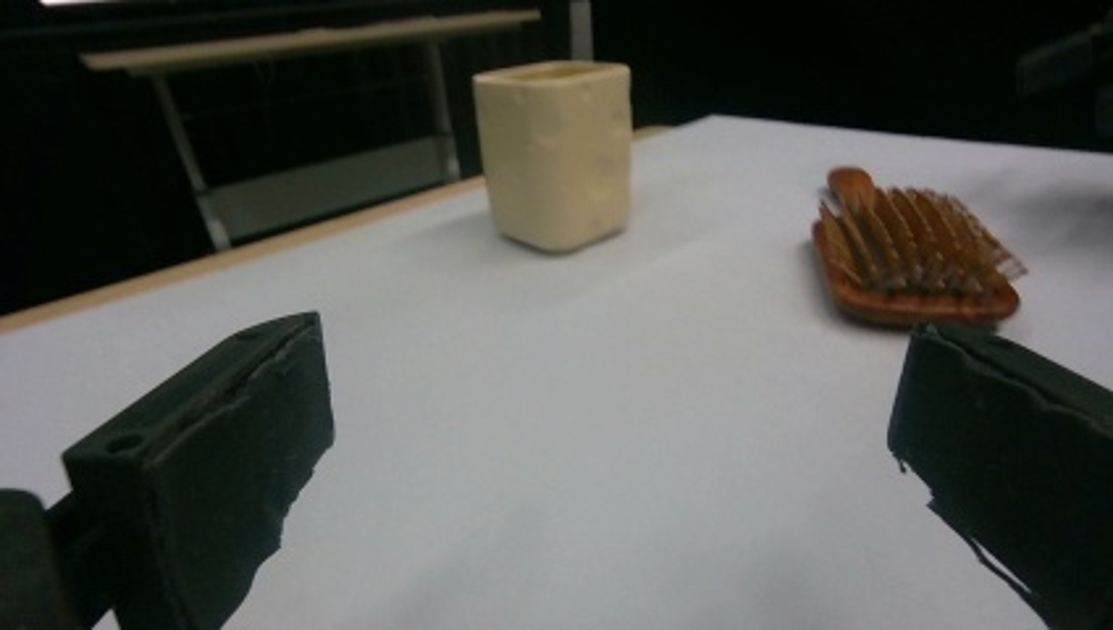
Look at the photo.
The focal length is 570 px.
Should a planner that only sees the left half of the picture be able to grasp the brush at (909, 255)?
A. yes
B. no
B
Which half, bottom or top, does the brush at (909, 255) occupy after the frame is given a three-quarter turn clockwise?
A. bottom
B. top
B
